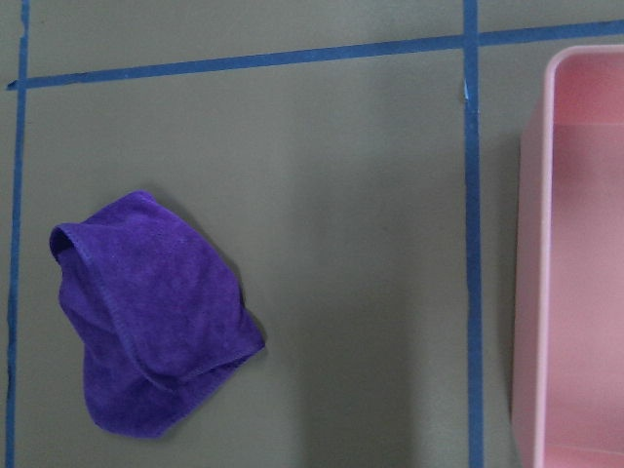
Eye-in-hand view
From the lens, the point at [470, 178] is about 32.9 centimetres away.
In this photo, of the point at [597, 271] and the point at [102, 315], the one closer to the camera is the point at [597, 271].
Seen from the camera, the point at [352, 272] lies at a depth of 34.7 centimetres.
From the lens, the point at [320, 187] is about 35.6 centimetres away.
